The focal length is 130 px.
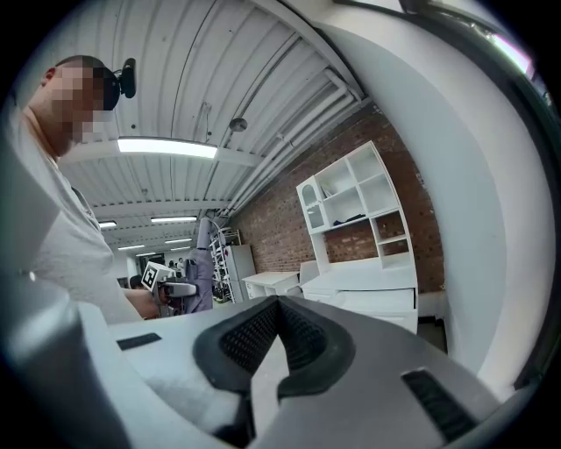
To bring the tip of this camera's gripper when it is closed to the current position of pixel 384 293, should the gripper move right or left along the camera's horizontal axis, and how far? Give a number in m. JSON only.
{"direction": "right", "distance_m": 0.711}

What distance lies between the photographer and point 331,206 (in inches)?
58.54

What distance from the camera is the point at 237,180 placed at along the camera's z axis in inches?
111.11

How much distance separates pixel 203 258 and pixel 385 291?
105.4cm

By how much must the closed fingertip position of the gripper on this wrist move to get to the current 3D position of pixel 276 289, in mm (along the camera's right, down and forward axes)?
(-44, 792, 1620)

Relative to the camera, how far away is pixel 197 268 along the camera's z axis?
0.285m

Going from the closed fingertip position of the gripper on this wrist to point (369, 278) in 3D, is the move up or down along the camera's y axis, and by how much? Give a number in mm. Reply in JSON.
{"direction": "down", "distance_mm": 368}

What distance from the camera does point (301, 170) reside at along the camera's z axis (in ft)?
6.340

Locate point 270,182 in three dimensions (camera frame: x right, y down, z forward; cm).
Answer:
(-19.5, -90.8, 253.8)

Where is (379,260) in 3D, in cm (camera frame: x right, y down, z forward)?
(105.0, 33.4, 119.4)

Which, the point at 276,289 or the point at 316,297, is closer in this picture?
the point at 316,297

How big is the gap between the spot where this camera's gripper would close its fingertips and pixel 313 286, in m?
1.228

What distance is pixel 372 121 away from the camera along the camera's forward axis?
107.3cm

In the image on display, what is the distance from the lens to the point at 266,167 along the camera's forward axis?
6.984 feet

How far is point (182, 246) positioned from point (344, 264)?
4.794 metres

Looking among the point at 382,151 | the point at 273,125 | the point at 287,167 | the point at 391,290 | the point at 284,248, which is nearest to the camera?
the point at 391,290

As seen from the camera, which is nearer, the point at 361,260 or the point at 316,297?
the point at 316,297

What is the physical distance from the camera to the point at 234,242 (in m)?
3.652

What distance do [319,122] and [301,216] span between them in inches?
51.31

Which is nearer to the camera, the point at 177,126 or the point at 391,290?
the point at 391,290

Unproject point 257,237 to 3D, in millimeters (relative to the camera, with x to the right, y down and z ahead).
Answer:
(-536, 203, 3048)

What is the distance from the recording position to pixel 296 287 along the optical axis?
190.8cm

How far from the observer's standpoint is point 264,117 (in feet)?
4.804

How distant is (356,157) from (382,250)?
0.963 metres

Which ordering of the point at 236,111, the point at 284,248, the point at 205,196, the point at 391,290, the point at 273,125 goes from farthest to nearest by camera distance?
the point at 205,196, the point at 284,248, the point at 273,125, the point at 236,111, the point at 391,290

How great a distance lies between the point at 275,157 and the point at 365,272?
78.64 inches

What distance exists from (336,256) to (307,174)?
49.02 inches
